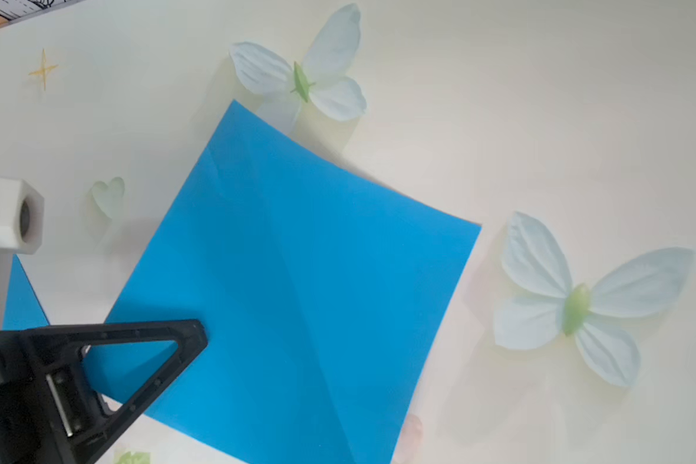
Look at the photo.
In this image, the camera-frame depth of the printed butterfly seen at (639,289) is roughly 25.1cm.
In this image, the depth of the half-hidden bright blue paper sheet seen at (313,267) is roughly 25.9cm.
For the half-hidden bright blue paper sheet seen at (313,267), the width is 18.8cm.
